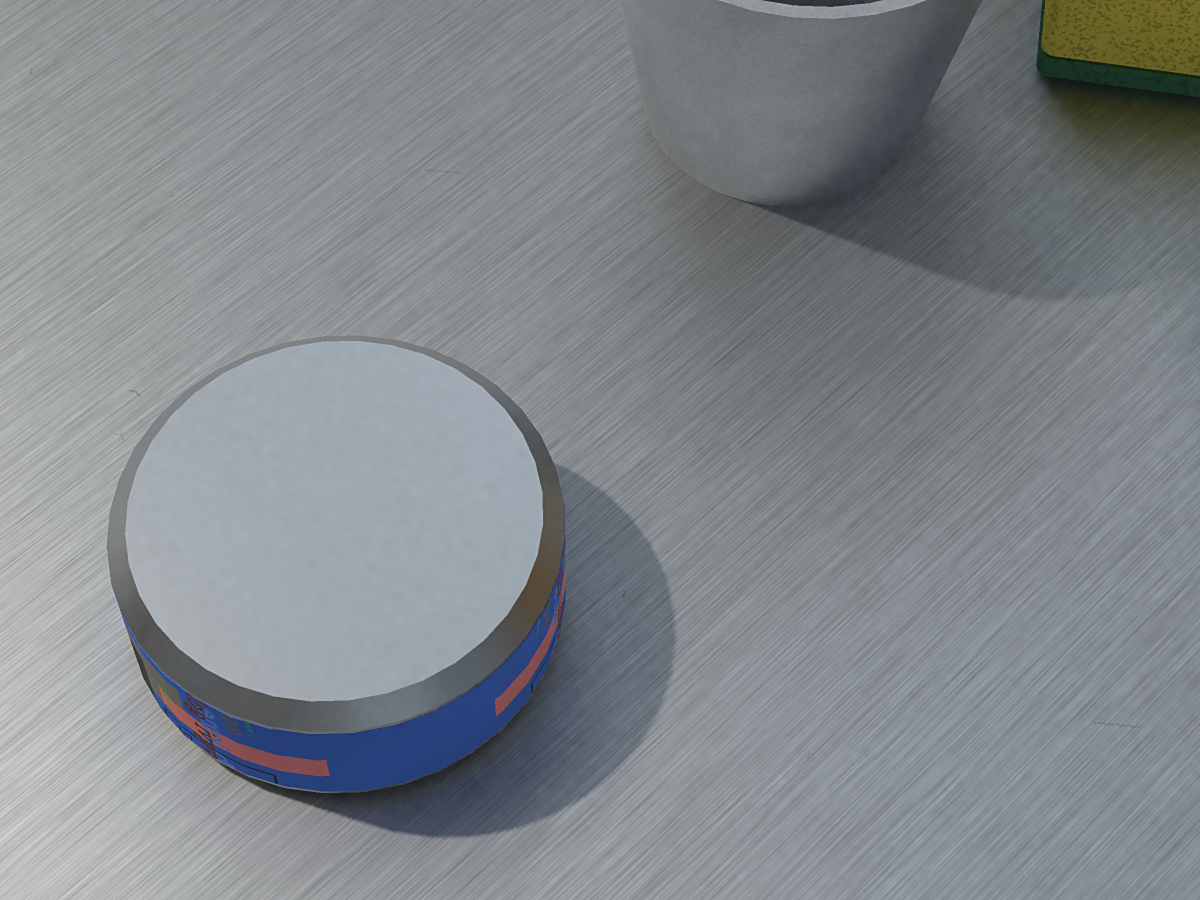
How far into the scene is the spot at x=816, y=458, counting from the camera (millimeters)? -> Looks like 484 mm.
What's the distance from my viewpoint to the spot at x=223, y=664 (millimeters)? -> Its depth is about 419 mm.
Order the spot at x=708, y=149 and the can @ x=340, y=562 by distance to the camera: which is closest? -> The can @ x=340, y=562 is closer to the camera.
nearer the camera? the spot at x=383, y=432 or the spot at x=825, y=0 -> The spot at x=383, y=432, by the look of it.
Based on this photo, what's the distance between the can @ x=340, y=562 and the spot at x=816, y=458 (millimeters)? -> ~108 mm
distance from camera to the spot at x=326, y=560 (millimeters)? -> Maybe 430 mm.
